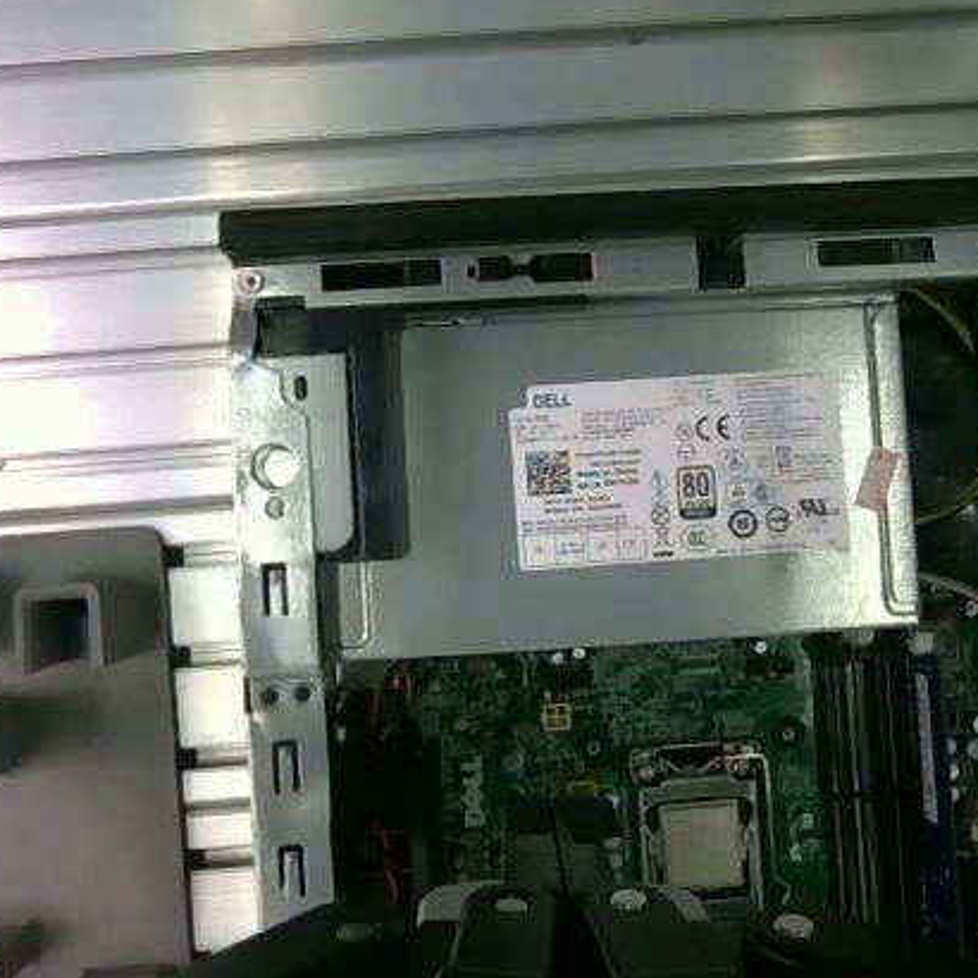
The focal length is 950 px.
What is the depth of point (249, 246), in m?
0.207
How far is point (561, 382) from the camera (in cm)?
22.0
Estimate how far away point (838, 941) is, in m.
0.109
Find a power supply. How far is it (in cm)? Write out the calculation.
Position in the image: (619, 480)
Edges: (352, 482), (904, 446)
Apparent size = sqrt((904 - 352)^2 + (482 - 446)^2) = 553 px
Actual size: about 12.9 cm
Distance = focal length * actual size / apparent size = 950 * 12.9 / 553 = 22.2 cm
